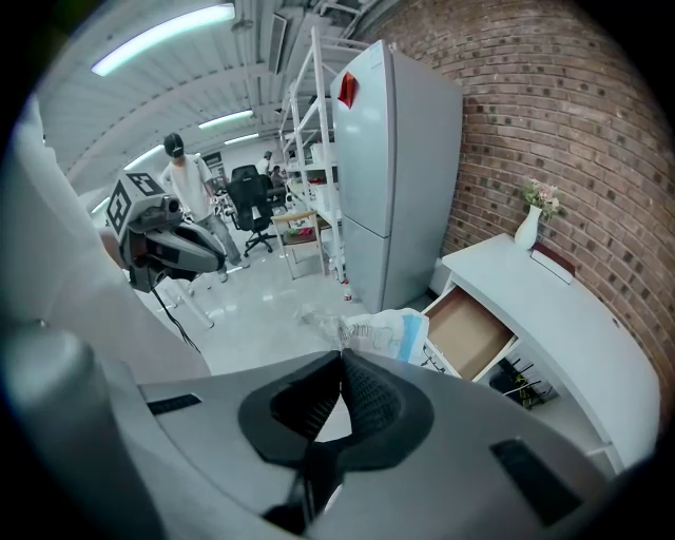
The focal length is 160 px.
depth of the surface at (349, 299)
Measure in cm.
approximately 145 cm
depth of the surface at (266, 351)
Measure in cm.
approximately 111 cm
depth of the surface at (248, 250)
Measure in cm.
approximately 232 cm
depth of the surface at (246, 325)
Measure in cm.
approximately 131 cm
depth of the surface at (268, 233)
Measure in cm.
approximately 279 cm
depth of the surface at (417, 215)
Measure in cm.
approximately 86 cm
